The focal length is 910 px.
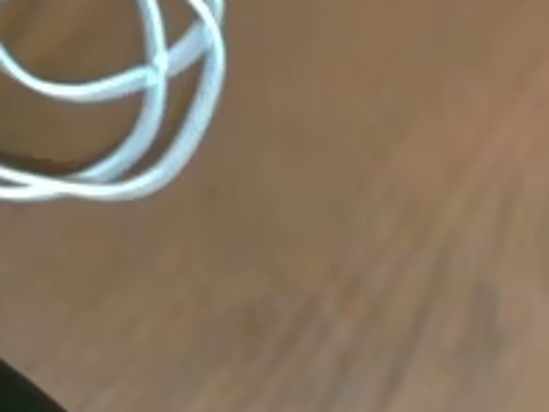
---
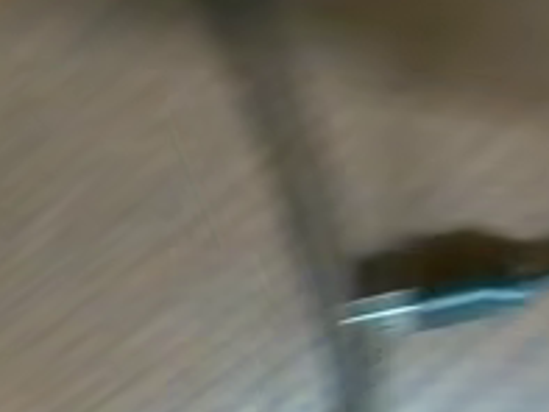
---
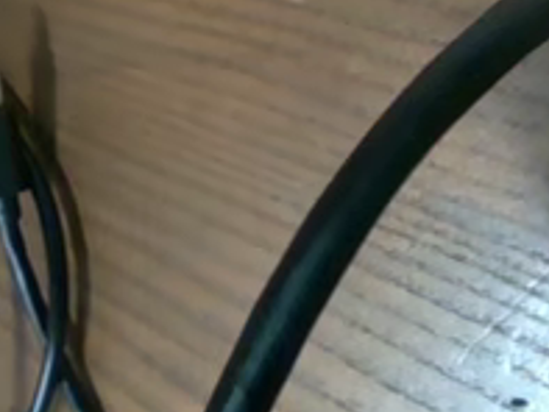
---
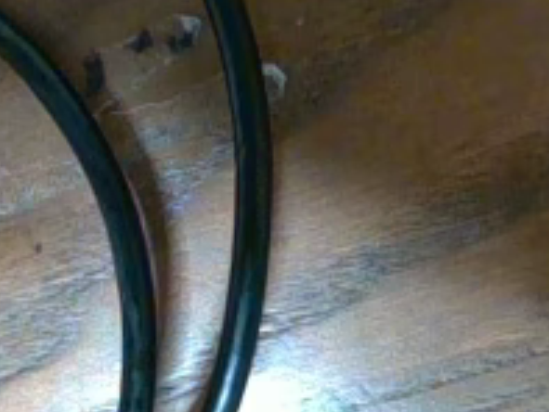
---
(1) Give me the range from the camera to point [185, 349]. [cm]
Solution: 12.4
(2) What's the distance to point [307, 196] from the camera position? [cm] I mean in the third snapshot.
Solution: 16.0
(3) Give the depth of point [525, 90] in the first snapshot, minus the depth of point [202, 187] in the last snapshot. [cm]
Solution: 22.3
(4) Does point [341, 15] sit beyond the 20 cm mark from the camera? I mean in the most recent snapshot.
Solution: No.
